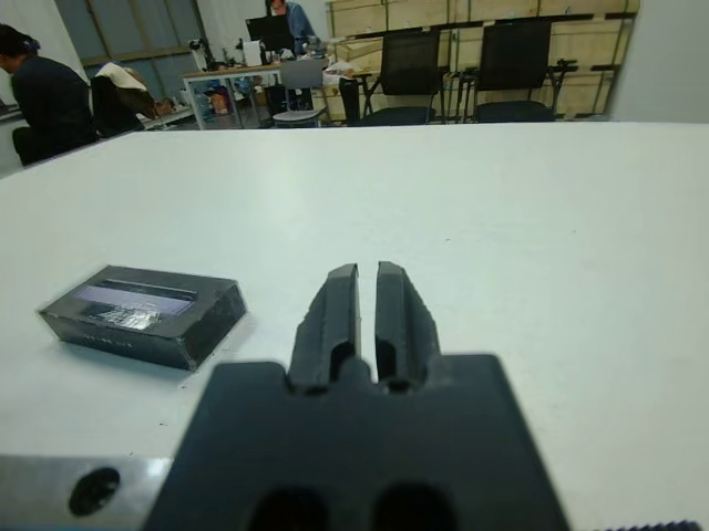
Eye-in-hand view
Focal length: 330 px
- the lid @ (x=134, y=301) / the person @ (x=51, y=100) distance: 217.3 cm
- viewer distance to point (x=307, y=270): 25.8 cm
- the lid @ (x=134, y=301) distance from lens: 20.9 cm
